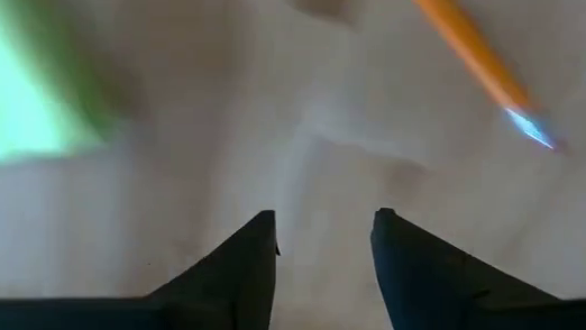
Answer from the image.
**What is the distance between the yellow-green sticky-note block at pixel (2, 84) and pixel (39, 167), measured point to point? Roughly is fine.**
4 centimetres

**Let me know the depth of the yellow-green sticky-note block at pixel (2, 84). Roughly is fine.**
13 centimetres

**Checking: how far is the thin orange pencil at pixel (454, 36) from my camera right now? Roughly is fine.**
11 centimetres

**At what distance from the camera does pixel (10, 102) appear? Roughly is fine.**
13 centimetres

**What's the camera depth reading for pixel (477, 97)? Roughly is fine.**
12 centimetres

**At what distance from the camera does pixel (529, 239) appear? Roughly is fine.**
15 centimetres

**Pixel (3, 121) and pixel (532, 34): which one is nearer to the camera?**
Pixel (532, 34)

